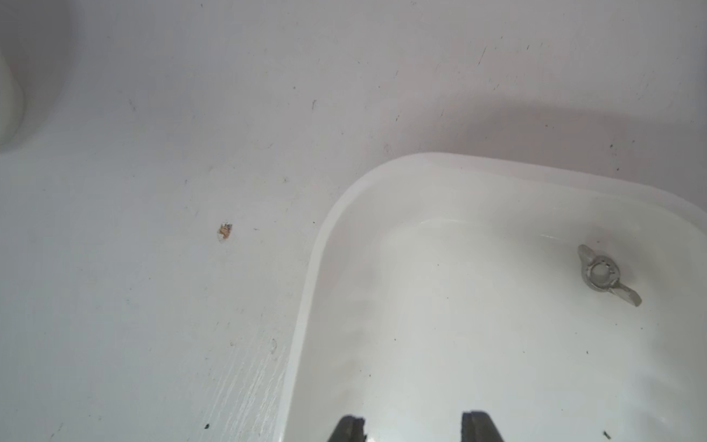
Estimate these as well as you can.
what depth is the wing nut seen at [603, 272] at
Answer:
17.2 cm
what's the real distance the wing nut seen at [603, 272] to the spot at pixel [570, 272]
Answer:
1.5 cm
Pick the nearer of the spot at pixel [57, 328] and the spot at pixel [501, 387].
Answer:
The spot at pixel [501, 387]
